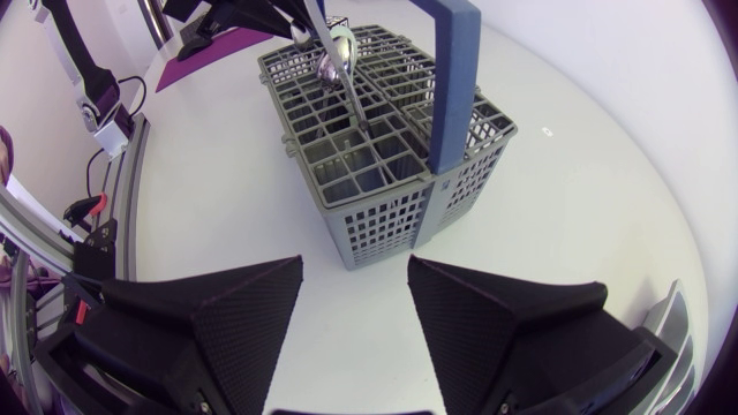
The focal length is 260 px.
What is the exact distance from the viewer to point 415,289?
0.106 metres

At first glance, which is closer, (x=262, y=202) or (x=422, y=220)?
(x=422, y=220)

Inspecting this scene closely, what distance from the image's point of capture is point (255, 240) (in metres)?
0.257

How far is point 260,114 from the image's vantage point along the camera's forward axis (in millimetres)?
373

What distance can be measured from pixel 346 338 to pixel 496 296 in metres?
0.183

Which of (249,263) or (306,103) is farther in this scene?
(249,263)

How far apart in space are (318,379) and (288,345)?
0.135ft

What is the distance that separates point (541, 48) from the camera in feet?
1.513

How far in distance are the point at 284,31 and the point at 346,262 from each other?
22.6 cm

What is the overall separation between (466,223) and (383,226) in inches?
4.85

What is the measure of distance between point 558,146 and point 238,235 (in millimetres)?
446

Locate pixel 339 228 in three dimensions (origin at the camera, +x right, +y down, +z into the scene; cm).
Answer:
(-1.1, 2.0, 15.4)

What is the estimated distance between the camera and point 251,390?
0.066 m

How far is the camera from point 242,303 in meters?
0.066

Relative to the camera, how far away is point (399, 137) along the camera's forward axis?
0.154m

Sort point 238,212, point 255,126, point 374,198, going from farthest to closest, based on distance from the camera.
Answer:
point 255,126, point 238,212, point 374,198

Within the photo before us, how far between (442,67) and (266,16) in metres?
0.203

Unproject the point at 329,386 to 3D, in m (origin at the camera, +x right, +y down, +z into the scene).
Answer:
(-0.025, 0.162, 0.176)

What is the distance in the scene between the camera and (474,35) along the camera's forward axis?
82 millimetres

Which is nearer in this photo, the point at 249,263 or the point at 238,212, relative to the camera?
the point at 249,263

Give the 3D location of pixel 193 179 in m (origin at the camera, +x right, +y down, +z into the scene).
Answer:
(-0.229, -0.021, 0.313)

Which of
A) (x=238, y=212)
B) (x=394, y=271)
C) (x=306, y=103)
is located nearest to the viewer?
(x=306, y=103)

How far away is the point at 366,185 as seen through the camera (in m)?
0.142
